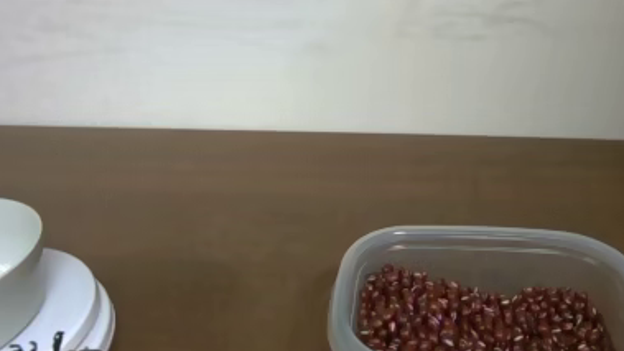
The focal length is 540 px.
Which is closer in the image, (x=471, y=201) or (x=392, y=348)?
(x=392, y=348)

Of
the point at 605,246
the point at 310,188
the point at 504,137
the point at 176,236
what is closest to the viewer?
the point at 605,246

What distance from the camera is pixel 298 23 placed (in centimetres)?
58.5

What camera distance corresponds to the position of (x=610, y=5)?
518 millimetres

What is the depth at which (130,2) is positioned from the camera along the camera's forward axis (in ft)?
1.990

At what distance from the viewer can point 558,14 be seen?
531mm

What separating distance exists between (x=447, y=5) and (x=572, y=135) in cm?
21.1

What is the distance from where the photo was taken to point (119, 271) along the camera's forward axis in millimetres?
420

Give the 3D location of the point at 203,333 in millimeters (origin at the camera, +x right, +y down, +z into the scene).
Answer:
(-69, 103, 355)

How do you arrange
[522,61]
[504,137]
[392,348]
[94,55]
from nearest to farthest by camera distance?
[392,348] → [522,61] → [504,137] → [94,55]

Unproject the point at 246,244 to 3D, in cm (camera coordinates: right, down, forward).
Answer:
(-5.1, 5.6, 44.1)

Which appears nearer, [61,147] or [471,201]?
[471,201]

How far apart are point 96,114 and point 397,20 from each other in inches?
14.89

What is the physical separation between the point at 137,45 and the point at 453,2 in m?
0.353

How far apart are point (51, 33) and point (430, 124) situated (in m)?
0.440

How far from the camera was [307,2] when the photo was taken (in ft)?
1.881

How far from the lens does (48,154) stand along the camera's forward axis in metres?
0.622

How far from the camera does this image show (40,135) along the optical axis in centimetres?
66.7

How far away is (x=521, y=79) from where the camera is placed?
570mm

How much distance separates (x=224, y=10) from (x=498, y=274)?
0.422 m

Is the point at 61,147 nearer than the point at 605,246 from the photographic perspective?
No

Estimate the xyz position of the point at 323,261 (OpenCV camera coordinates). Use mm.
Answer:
(10, 66, 415)

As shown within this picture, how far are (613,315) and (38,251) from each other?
1.037 feet
